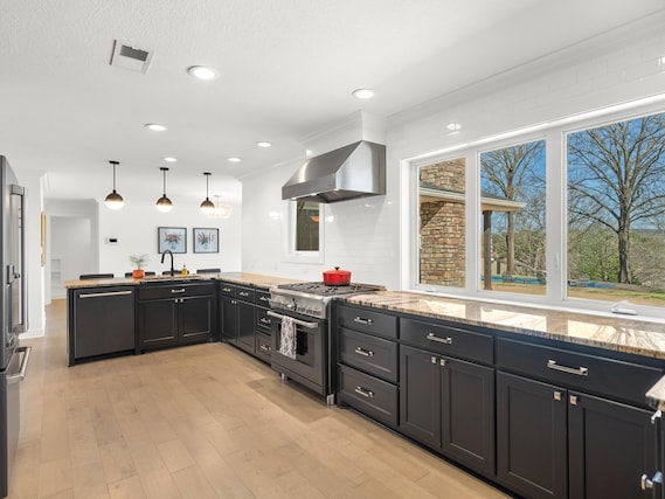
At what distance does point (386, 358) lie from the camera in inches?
108

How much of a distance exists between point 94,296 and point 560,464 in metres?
4.76

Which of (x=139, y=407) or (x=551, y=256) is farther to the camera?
(x=139, y=407)

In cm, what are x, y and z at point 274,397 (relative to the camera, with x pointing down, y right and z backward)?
(132, -52, -345)

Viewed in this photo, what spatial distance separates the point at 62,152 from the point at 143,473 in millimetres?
4325

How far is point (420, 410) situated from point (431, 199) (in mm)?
1867

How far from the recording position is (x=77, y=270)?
1102cm

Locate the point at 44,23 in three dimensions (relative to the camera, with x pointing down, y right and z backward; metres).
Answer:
(-1.21, -1.54, -2.13)

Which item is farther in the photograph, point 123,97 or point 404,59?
point 123,97

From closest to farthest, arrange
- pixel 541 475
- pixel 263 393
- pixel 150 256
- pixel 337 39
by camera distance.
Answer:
pixel 541 475
pixel 337 39
pixel 263 393
pixel 150 256

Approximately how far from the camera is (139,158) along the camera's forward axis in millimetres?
5340

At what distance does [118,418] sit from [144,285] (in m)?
2.12

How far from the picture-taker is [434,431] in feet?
7.81

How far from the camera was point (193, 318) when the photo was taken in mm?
5281

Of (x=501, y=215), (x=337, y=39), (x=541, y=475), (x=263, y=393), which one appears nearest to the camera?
(x=541, y=475)

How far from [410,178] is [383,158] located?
33cm

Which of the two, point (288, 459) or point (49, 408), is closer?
point (288, 459)

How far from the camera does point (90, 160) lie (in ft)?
17.9

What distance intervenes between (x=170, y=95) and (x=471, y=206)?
2.59 metres

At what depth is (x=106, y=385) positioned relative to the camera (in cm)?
386

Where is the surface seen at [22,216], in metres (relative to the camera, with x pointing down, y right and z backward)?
(-0.22, -2.10, -2.69)

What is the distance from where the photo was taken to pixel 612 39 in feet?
7.01

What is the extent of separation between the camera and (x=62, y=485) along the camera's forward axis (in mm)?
2232
